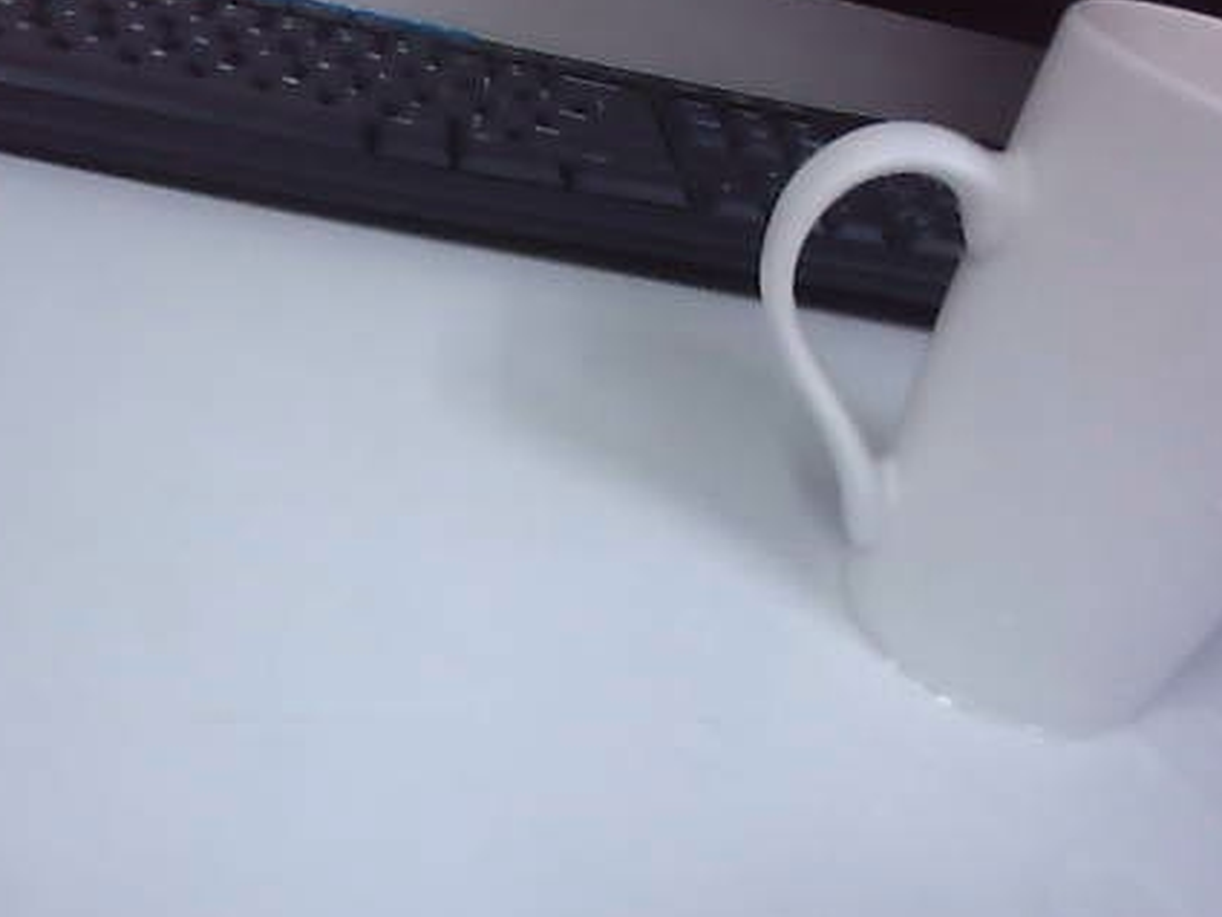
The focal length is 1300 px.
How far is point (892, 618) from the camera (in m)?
0.276
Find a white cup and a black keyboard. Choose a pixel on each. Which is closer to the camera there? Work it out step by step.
White cup: at (1154, 373), depth ~ 22.0 cm
Black keyboard: at (110, 64), depth ~ 37.5 cm
Compare the depths: 22.0 < 37.5
Closer: white cup
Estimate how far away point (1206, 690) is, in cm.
29.4
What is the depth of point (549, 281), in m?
0.383
